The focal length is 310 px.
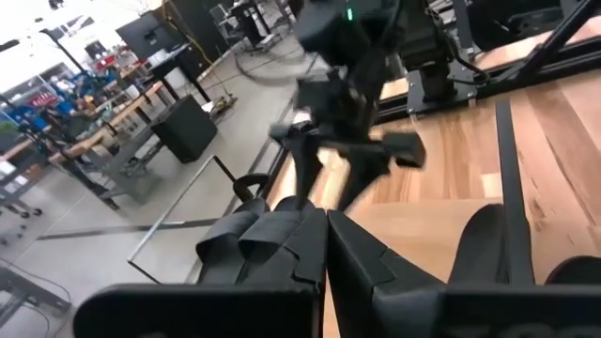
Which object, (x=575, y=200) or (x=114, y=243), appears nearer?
(x=575, y=200)

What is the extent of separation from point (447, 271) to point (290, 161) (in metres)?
0.482

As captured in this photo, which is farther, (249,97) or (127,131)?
(249,97)

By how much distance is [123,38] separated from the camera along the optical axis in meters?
3.523

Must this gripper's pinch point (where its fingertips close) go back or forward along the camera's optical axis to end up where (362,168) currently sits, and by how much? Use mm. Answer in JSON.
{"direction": "forward", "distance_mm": 204}

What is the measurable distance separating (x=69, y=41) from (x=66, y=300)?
2.961 m

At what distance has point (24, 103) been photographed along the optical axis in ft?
10.996

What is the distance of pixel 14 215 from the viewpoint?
4.033m

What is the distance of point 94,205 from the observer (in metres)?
4.163

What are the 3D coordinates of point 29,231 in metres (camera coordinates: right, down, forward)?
(-3.740, 0.822, 4.124)

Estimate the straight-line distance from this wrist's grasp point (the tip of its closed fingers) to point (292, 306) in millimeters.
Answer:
77

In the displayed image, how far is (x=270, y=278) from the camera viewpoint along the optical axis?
6.0 cm

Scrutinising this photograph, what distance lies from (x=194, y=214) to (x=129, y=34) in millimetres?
2444

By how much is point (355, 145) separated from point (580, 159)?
1.046ft

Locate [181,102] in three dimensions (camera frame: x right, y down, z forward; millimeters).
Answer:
(-1406, -800, 3531)

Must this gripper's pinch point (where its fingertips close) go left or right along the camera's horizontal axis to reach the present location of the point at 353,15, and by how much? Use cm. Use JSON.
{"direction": "right", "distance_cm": 3.5}

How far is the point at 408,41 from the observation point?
1.757 feet

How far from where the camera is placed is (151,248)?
262.3cm

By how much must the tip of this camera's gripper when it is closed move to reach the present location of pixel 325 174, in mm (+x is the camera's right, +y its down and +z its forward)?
(38, -14, 530)

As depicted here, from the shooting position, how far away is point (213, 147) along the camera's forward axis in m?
3.689

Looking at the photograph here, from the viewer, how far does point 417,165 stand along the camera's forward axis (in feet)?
0.944

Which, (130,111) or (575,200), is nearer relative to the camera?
(575,200)

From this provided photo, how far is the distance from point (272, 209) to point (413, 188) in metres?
0.286

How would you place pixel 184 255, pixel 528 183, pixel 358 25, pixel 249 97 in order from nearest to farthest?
pixel 358 25, pixel 528 183, pixel 184 255, pixel 249 97

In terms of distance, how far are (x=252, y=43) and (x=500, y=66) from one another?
5.835 metres

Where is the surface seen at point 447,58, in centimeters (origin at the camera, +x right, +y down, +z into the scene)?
(26.8, -20.9, 55.8)

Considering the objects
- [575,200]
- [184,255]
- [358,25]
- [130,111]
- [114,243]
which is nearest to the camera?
[358,25]
